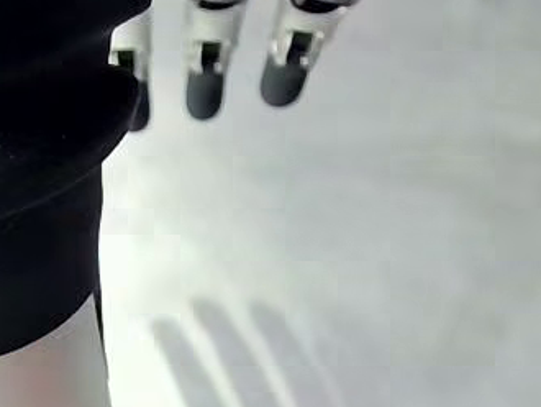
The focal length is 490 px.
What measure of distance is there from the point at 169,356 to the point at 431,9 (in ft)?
0.90

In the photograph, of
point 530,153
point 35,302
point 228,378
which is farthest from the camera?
point 530,153

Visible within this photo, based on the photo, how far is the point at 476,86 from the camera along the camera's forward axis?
0.33 meters

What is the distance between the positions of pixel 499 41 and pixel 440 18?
3.9 cm

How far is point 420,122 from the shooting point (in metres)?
0.31

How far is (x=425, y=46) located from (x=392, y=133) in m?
0.07

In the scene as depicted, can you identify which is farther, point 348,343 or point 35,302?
point 348,343

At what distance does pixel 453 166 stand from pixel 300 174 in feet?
0.29

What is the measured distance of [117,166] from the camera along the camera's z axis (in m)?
0.26

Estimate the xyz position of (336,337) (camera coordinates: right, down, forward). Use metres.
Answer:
(0.030, 0.064, 0.261)

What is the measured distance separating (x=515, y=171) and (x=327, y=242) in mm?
121

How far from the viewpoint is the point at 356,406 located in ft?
0.83

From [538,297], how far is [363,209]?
0.10 metres

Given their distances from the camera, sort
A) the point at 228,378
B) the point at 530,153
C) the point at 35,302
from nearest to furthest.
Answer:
the point at 35,302 < the point at 228,378 < the point at 530,153

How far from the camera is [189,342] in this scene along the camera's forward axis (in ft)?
0.80

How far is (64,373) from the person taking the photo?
91 mm

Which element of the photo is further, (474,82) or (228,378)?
(474,82)

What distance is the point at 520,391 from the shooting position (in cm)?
27.4

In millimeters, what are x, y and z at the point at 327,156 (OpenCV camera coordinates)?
(31, -27, 292)

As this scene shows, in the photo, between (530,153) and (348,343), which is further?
(530,153)

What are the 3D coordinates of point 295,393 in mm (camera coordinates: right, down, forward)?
(10, 87, 248)

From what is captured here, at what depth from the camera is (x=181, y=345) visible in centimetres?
24.2

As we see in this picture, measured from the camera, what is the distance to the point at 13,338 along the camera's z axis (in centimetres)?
7.6
